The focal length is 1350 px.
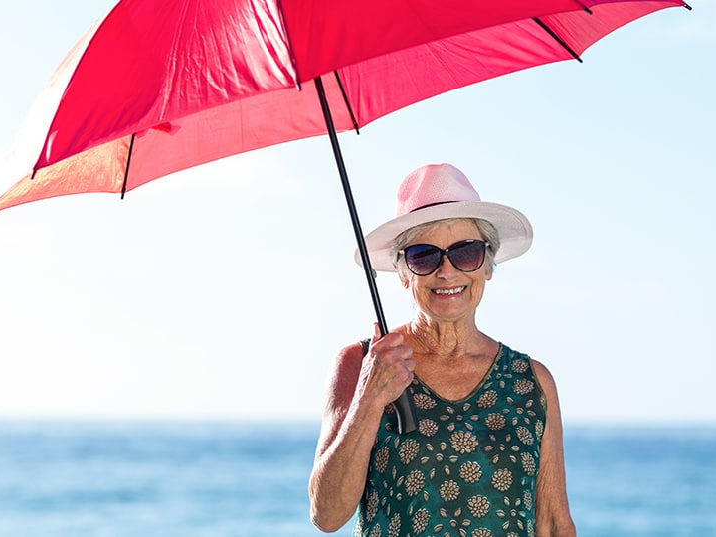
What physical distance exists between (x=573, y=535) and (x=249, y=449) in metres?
47.2

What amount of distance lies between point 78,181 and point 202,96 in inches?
43.2

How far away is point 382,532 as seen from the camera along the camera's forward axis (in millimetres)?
3710

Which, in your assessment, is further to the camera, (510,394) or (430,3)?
(510,394)

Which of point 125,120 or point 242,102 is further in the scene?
point 242,102

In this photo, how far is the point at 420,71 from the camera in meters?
4.41

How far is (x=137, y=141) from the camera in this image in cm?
424

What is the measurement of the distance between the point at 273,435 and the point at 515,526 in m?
72.7

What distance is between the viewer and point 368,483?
3.75 meters

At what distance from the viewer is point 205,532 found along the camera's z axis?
22.3 meters

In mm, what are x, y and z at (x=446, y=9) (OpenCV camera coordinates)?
(207, -608, 3166)

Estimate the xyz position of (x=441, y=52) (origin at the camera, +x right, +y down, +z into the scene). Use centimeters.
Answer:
(27, -70, 434)

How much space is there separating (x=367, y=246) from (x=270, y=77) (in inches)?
33.3

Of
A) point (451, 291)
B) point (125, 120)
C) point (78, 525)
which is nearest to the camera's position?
point (125, 120)

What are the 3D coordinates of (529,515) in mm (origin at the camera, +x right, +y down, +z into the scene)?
(478, 690, 3752)

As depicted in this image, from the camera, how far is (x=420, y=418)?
3.75m

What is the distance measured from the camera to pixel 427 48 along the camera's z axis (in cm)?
437

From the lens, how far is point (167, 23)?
336cm

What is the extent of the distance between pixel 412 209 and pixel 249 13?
80 cm

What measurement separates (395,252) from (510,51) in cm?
82

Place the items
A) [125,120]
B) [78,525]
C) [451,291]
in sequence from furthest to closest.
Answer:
[78,525] → [451,291] → [125,120]

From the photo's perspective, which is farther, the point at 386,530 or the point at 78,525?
the point at 78,525

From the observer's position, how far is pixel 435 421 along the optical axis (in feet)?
12.3
